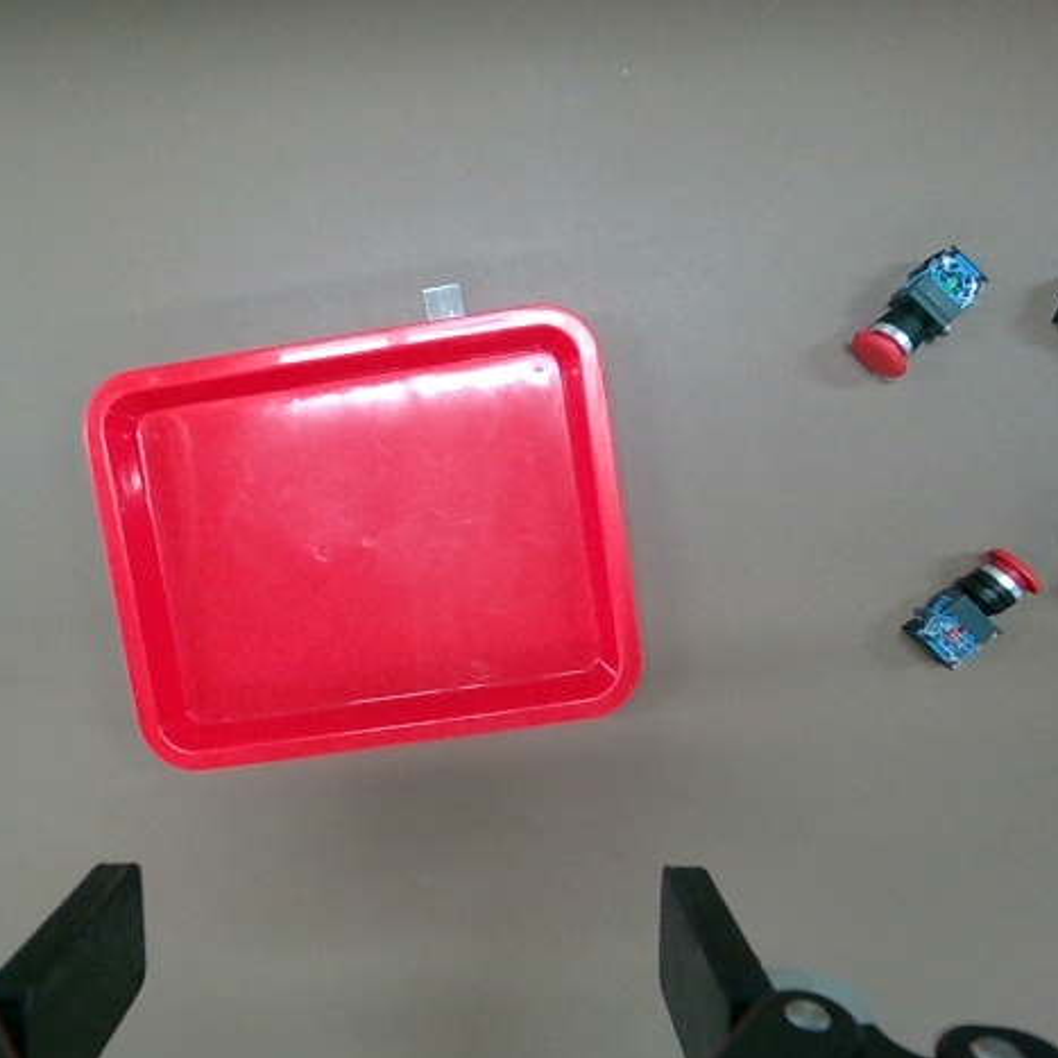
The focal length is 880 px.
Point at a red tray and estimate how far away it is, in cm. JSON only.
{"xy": [365, 531], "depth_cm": 59.0}
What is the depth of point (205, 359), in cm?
58.6
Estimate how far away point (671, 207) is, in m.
0.563
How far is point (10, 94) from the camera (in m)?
0.572
